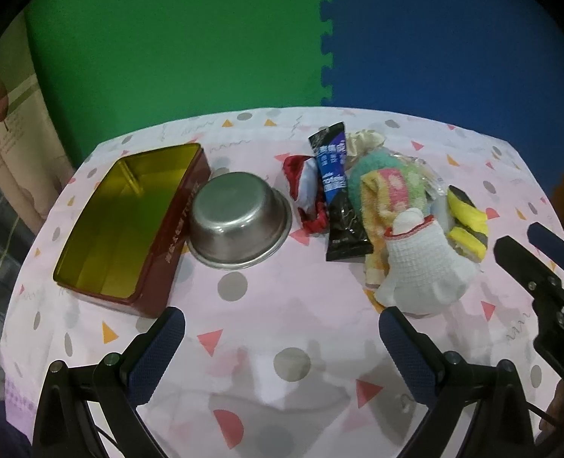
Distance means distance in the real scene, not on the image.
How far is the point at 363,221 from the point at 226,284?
0.15 metres

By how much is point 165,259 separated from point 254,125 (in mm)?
301

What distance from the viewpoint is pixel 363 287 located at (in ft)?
0.71

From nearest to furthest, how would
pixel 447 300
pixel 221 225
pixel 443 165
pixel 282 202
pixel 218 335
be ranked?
pixel 447 300, pixel 218 335, pixel 221 225, pixel 282 202, pixel 443 165

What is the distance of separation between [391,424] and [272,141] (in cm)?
41.1

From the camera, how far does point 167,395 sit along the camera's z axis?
158 millimetres

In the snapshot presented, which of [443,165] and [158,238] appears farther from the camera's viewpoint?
[443,165]

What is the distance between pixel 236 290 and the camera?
22.4 cm

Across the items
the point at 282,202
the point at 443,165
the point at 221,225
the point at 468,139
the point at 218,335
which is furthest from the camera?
the point at 468,139

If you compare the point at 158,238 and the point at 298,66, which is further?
the point at 298,66

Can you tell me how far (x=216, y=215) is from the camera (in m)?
0.23

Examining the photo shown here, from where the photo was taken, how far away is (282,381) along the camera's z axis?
167 mm

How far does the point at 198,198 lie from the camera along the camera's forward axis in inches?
9.78

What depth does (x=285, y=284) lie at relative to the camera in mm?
225

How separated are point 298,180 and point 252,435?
245mm

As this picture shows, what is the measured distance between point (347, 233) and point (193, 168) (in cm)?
20.5

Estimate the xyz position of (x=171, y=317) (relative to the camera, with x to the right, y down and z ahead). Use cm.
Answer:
(-5.0, 4.0, 9.2)

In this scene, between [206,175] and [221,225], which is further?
[206,175]

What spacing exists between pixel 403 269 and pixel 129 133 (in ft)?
2.17

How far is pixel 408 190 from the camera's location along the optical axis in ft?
0.67

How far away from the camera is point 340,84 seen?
0.41m

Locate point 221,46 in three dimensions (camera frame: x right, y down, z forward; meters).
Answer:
(-0.120, -0.366, 0.346)

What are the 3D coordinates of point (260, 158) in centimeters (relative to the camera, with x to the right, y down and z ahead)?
(-3.2, -10.8, 34.6)
